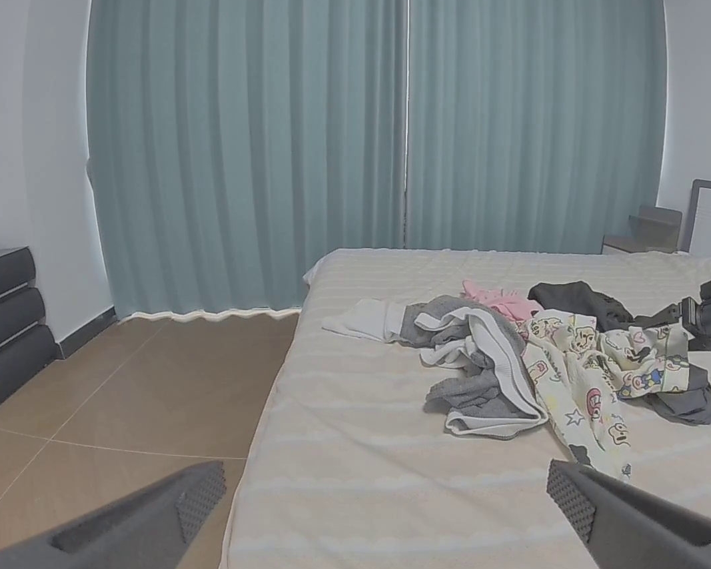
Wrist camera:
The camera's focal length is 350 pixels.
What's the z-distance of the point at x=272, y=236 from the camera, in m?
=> 1.79 m
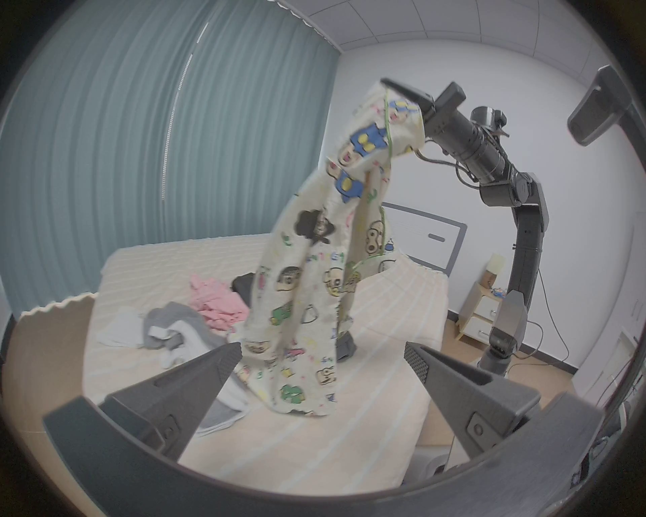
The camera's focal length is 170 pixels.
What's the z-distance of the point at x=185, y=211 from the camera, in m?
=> 1.15 m
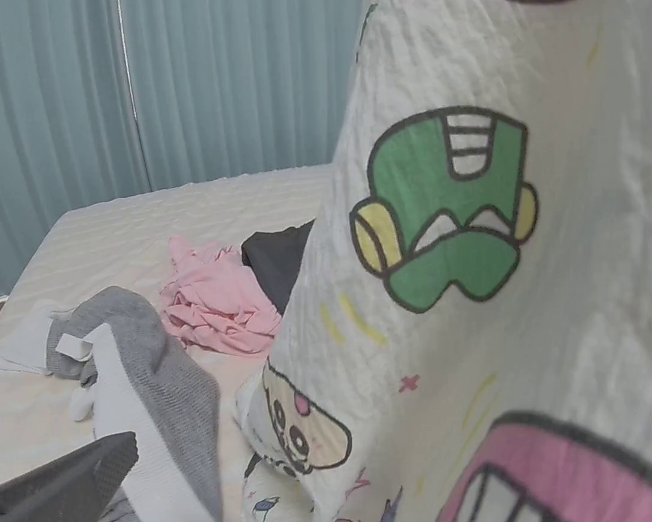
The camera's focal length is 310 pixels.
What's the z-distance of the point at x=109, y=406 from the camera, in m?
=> 0.20 m
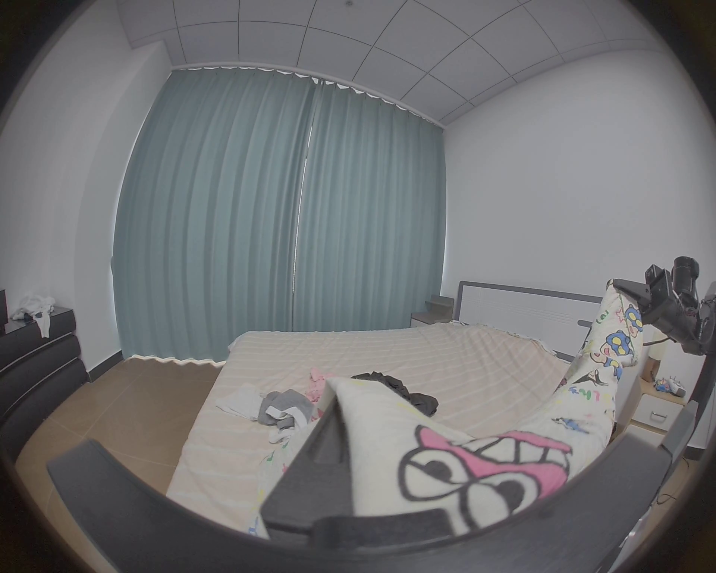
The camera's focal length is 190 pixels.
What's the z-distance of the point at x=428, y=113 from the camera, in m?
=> 1.81 m
